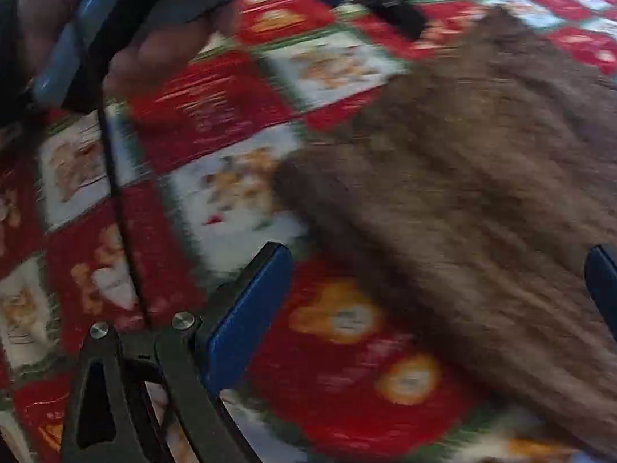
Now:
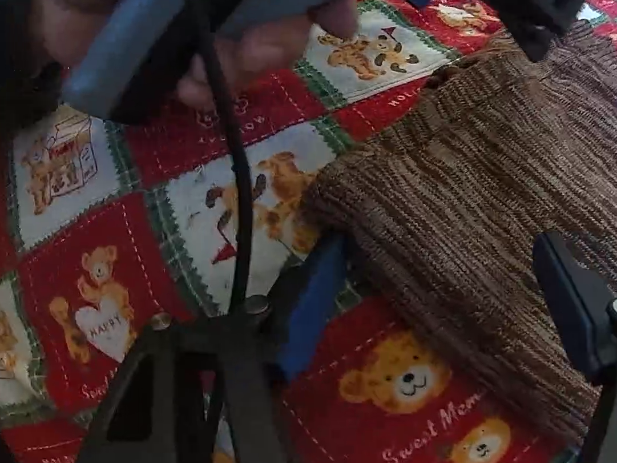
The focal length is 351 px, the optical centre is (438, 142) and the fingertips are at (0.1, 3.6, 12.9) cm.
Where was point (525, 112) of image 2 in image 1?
[454, 105]
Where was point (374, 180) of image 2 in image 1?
[324, 164]
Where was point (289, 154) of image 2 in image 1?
[266, 148]
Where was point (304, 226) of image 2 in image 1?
[276, 198]
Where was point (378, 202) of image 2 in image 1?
[329, 178]
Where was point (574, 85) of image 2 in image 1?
[509, 82]
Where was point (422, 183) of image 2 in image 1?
[364, 163]
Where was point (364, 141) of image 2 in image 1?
[322, 134]
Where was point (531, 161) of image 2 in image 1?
[457, 144]
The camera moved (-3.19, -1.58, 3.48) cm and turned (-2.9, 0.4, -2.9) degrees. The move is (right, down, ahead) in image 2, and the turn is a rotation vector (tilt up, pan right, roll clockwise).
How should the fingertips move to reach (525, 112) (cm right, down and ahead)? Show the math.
In image 1: (454, 105)
Lens distortion: small
With the camera's turn undone = (454, 105) rotated by (2.9, -0.4, 2.9) degrees = (454, 88)
Parallax in x = 454 - 525 = -71 px
Pixels from centre = 454 - 438 = 16 px
Depth = (focal length × move right - pixels from centre × move ahead) / parallax = (351 × (-3.19) - 16 × 3.48) / (-71) = (-1119.69 - 55.68) / (-71) = -1175.37 / (-71) = 16.6 cm
Right of the camera = (x - centre x) × depth / focal length = (525 - 438) × 16.6 / 351 = 4.1 cm
Down from the camera = (y - centre y) × depth / focal length = (112 - 142) × 16.6 / 351 = -1.4 cm
From the fingertips = (right, down, depth) - fingertips = (4.1, -1.4, 16.6) - (0.1, 3.6, 12.9) = (4.0, -5.0, 3.7) cm
Is that point where the fingertips would close? no
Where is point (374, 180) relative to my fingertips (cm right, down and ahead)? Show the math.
In image 1: (324, 164)
Lens distortion: small
With the camera's turn undone = (324, 164) rotated by (2.9, -0.4, 2.9) degrees = (321, 140)
Parallax in x = 321 - 374 = -53 px
Pixels from centre = 321 - 438 = -117 px
Depth = (focal length × move right - pixels from centre × move ahead) / parallax = (351 × (-3.19) - (-117) × 3.48) / (-53) = (-1119.69 - (-407.16)) / (-53) = -712.53 / (-53) = 13.4 cm
Right of the camera = (x - centre x) × depth / focal length = (374 - 438) × 13.4 / 351 = -2.4 cm
Down from the camera = (y - centre y) × depth / focal length = (180 - 142) × 13.4 / 351 = 1.5 cm
From the fingertips = (right, down, depth) - fingertips = (-2.4, 1.5, 13.4) - (0.1, 3.6, 12.9) = (-2.5, -2.1, 0.5) cm
Is that point where the fingertips would close? no
